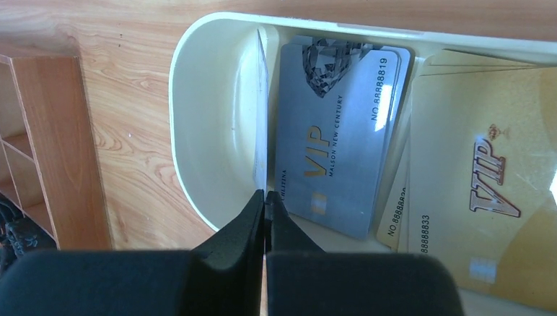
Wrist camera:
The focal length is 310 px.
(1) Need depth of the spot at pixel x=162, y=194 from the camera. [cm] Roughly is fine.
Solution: Approx. 26 centimetres
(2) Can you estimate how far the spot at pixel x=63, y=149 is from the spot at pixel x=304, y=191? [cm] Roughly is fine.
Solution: Approx. 25 centimetres
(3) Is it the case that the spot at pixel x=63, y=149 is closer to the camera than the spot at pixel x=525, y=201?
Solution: No
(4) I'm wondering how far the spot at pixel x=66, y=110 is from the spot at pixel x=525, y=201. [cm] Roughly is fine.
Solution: Approx. 33 centimetres
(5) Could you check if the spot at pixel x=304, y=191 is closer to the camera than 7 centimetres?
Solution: No
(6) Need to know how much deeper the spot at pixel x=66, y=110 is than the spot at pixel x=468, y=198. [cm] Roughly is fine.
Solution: Approx. 16 centimetres
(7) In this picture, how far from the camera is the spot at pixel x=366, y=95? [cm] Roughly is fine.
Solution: Approx. 13 centimetres
